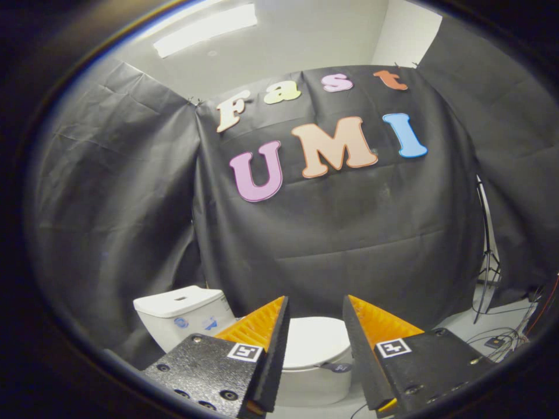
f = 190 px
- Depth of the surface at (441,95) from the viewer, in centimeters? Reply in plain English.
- That's 56.3 cm.
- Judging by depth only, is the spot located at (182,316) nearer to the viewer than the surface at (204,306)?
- Yes.
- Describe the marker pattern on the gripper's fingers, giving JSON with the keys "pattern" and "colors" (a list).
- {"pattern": "square fiducial marker", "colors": ["black", "white"]}
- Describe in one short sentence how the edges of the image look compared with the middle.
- The edges fade to black in a rounded fisheye vignette, while the middle is clearly lit.
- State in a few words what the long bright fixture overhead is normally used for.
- Lighting the room
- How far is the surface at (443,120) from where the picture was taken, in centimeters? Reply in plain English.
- 55.2 cm from the camera.
